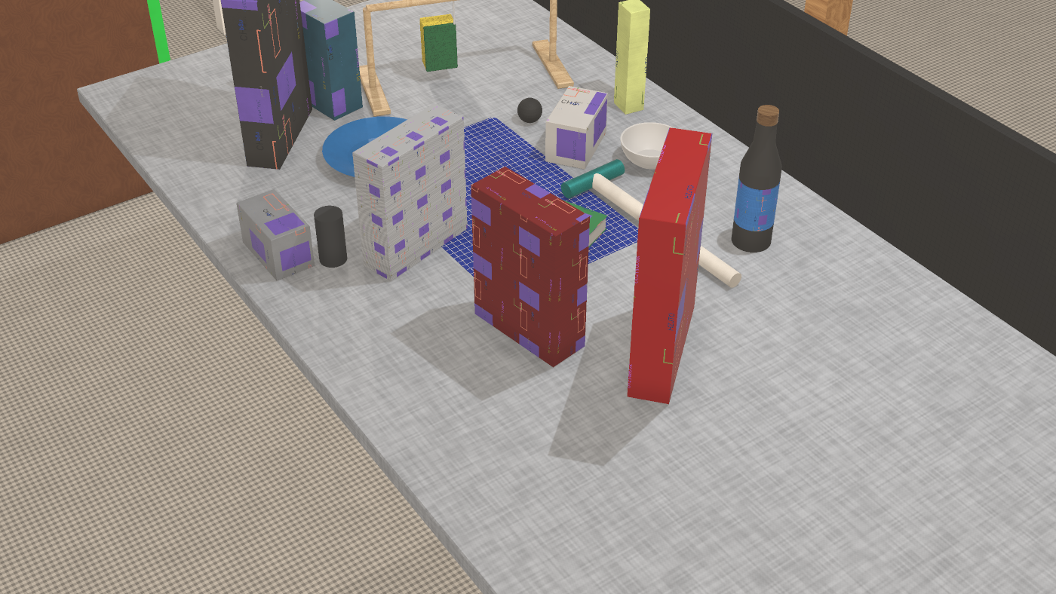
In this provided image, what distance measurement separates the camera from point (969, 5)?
4.405m

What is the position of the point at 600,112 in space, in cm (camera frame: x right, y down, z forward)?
(12.0, -30.3, 222.1)

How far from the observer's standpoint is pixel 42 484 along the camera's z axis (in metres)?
2.789

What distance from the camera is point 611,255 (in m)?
2.030

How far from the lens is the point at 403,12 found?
8.586 feet

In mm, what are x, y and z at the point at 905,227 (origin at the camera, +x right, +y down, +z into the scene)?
(587, -109, 2103)

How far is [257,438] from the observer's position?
289.2 centimetres

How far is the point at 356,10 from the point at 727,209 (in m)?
0.920

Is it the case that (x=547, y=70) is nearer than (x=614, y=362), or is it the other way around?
(x=614, y=362)

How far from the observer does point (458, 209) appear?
2.037m

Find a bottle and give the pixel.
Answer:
(758,186)

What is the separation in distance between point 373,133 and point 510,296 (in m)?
0.567

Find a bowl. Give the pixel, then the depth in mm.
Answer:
(644,143), 2243 mm

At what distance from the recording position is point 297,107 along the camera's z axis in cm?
225.9

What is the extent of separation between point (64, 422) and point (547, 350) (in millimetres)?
1521

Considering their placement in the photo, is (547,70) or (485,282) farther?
(547,70)

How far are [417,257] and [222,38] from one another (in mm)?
2480

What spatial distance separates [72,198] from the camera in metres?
3.457

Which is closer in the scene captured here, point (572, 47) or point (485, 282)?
point (485, 282)
